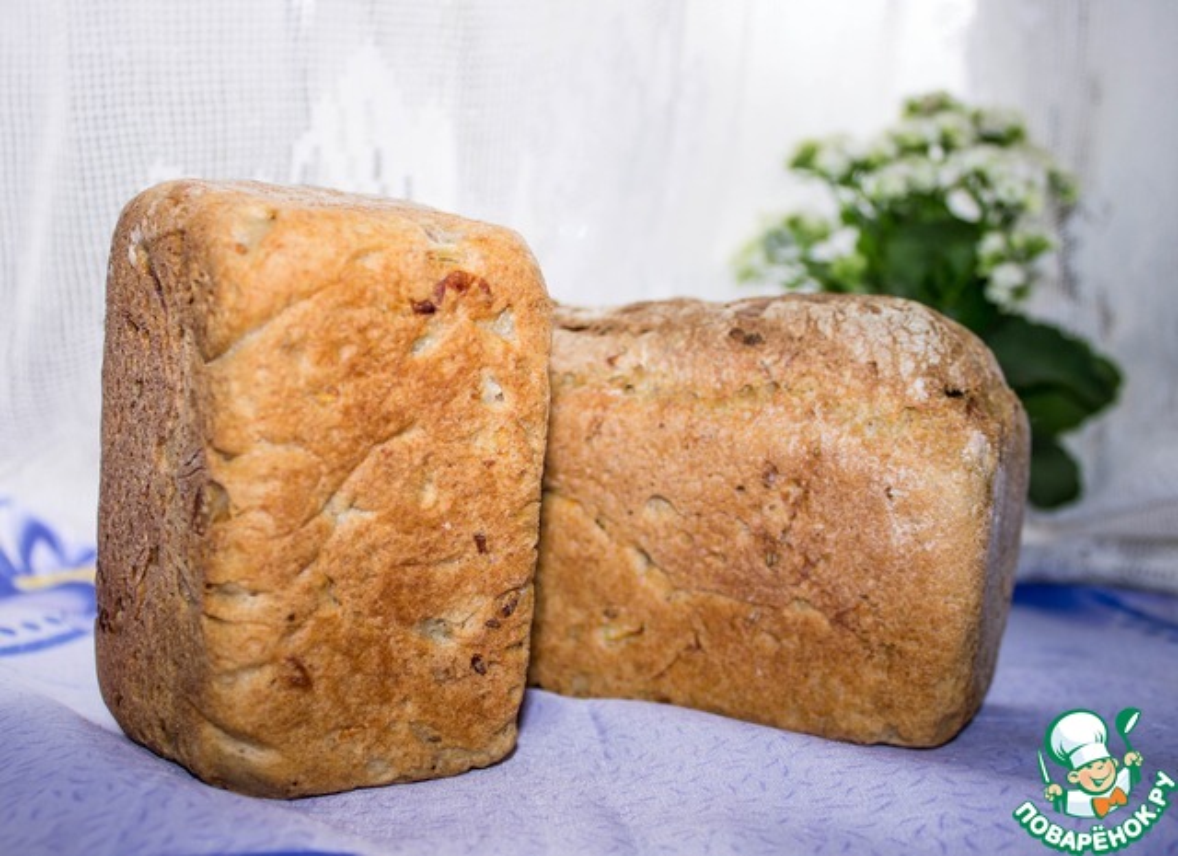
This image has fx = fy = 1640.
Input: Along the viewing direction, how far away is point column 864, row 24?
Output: ~76.9 cm.
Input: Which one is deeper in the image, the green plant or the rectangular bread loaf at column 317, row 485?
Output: The green plant.
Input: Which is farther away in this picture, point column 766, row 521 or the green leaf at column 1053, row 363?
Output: The green leaf at column 1053, row 363.
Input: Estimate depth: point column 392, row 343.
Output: ~48.1 cm.
